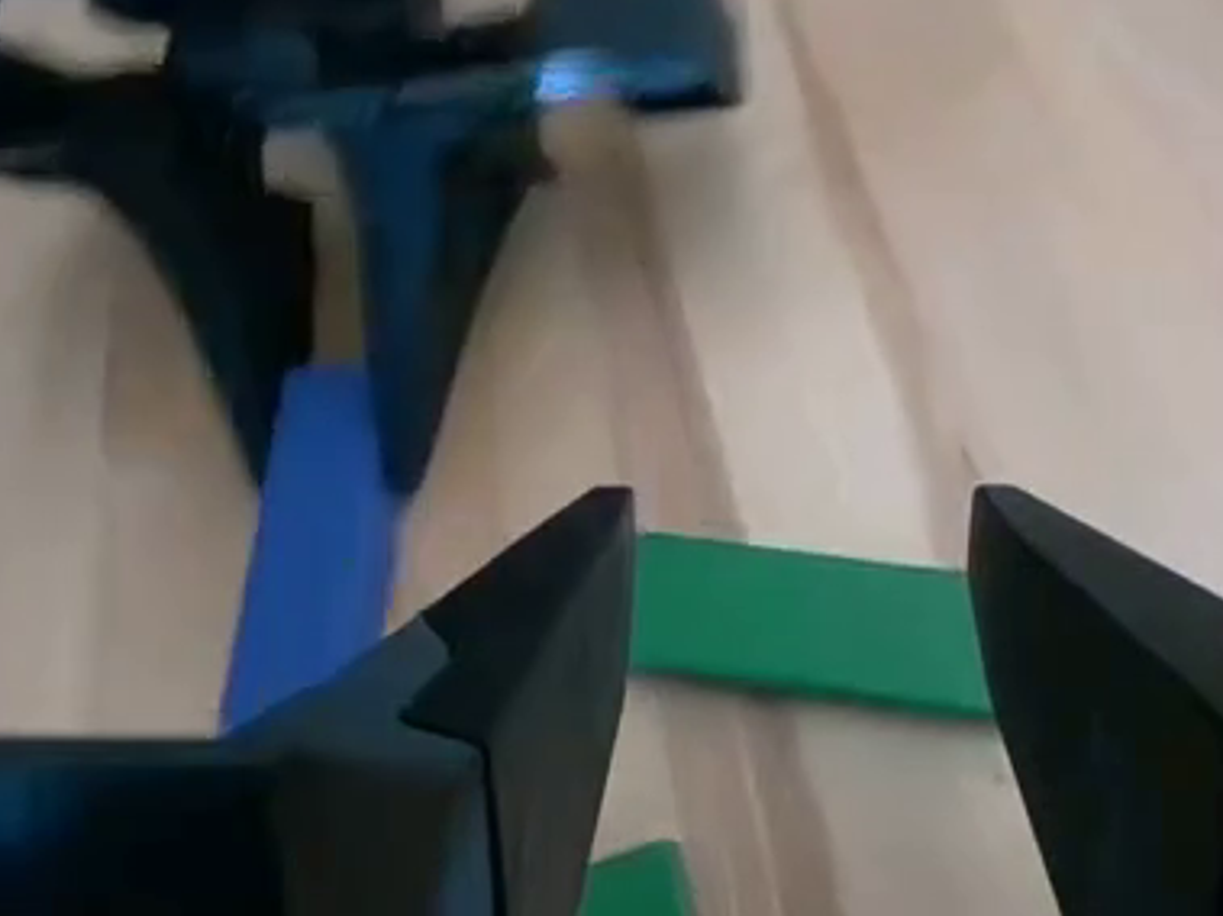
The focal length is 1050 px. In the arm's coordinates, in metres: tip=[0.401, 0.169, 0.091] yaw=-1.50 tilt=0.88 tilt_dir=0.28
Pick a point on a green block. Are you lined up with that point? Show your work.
Green block: at (811, 630)
Where the gripper would land if it went straight down: (875, 669)
Gap right in the picture ≈ -0.010 m
Gap up in the picture ≈ 0.008 m
Picture right, in the arm's axes = (cos(yaw), sin(yaw)) = (cos(-1.50), sin(-1.50)) = (0.071, -0.997)
Picture up, in the arm's axes = (-sin(yaw), cos(yaw)) = (0.997, 0.071)
Move = gap right * picture right + gap up * picture up = -0.010 * (0.071, -0.997) + 0.008 * (0.997, 0.071) = (0.007, 0.011) m
New position = tip + move = (0.401, 0.169) + (0.007, 0.011) = (0.408, 0.180) m
Length of the move = sqrt(0.007^2 + 0.011^2) = 0.013 m
Lined up (within 0.02 m)? 0.013 < 0.02, so yes
